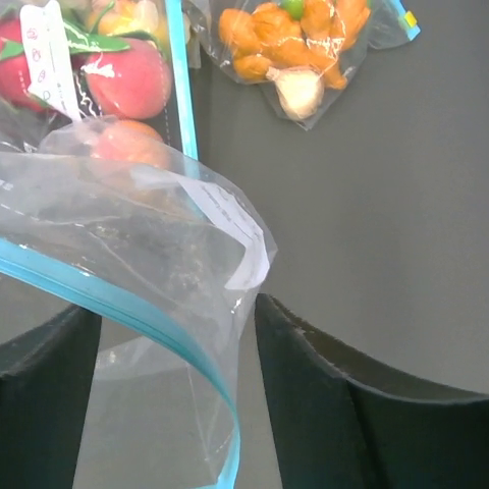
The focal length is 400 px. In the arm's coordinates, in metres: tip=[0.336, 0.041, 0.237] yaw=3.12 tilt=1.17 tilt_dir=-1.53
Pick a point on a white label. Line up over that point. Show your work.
White label: pixel (41, 22)
Going straight down, the gripper lands at: (216, 341)
Gap right in the picture ~ -0.125 m
Gap up in the picture ~ 0.236 m
Picture right, in the arm's axes = (cos(yaw), sin(yaw)) = (cos(3.12), sin(3.12)) = (-1.000, 0.022)
Picture up, in the arm's axes = (-sin(yaw), cos(yaw)) = (-0.022, -1.000)
Move = gap right * picture right + gap up * picture up = -0.125 * (-1.000, 0.022) + 0.236 * (-0.022, -1.000) = (0.120, -0.239) m
Target = tip + move = (0.336, 0.041) + (0.120, -0.239) = (0.456, -0.198) m
Length of the move = sqrt(0.120**2 + (-0.239)**2) = 0.267 m
Lined up before moving (within 0.02 m)? 0.267 >= 0.02, so no
